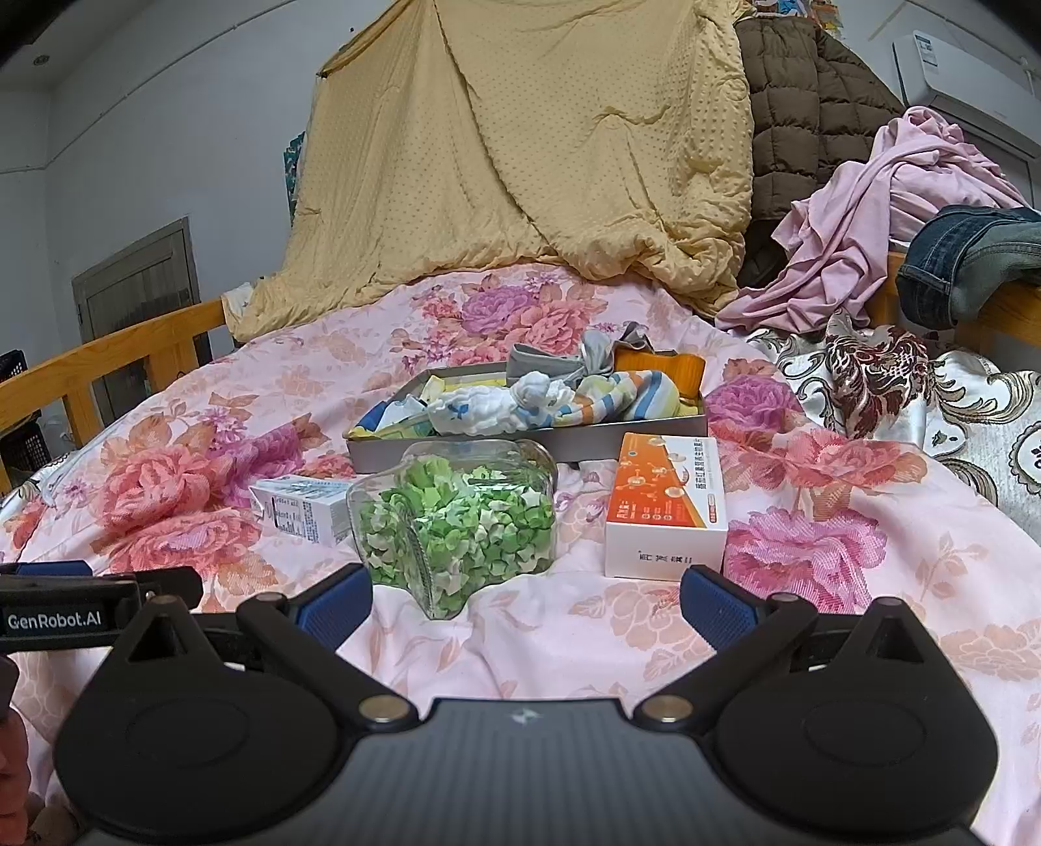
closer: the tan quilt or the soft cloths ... soft cloths
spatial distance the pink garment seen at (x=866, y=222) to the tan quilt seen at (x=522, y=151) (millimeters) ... 764
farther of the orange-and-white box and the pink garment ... pink garment
